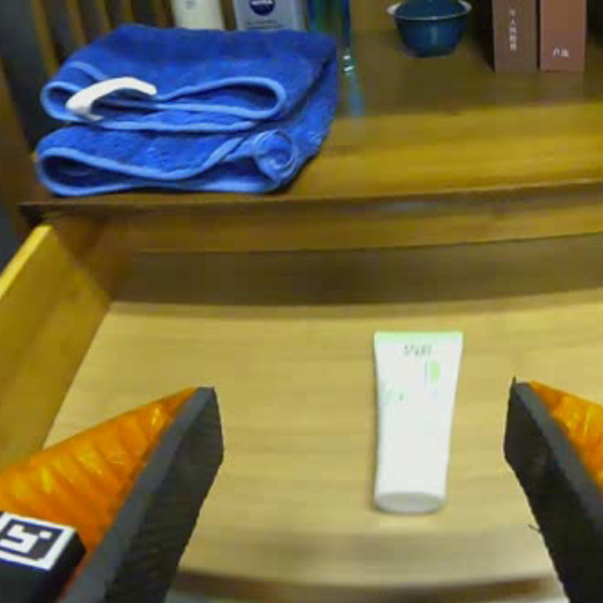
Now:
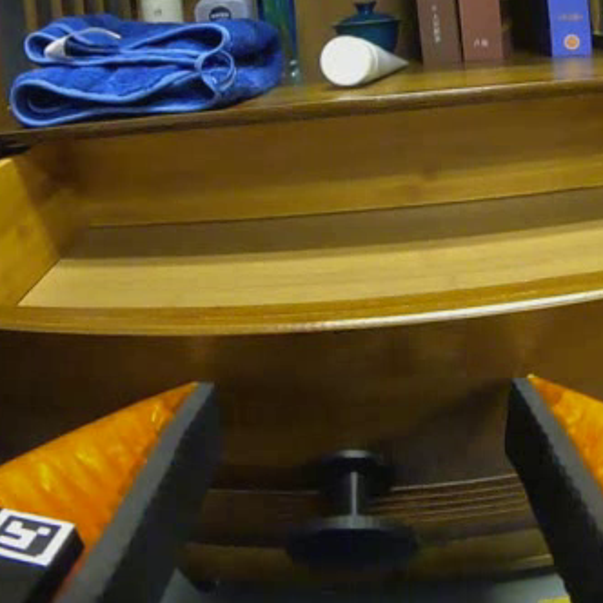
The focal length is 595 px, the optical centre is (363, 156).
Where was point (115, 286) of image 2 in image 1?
[176, 345]
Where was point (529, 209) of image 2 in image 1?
[596, 260]
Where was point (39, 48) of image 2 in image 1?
[59, 101]
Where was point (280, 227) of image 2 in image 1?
[340, 268]
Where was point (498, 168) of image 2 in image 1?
[570, 212]
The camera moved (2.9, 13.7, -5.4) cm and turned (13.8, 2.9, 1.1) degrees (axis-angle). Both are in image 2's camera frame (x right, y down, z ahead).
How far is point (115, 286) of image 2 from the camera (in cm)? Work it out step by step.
Same point in image 1: (176, 345)
Lens distortion: too large to triangulate
Depth by eye ≈ 38.4 cm
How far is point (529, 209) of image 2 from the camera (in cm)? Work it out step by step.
Same point in image 1: (596, 260)
Lens distortion: too large to triangulate
Depth by eye ≈ 44.7 cm
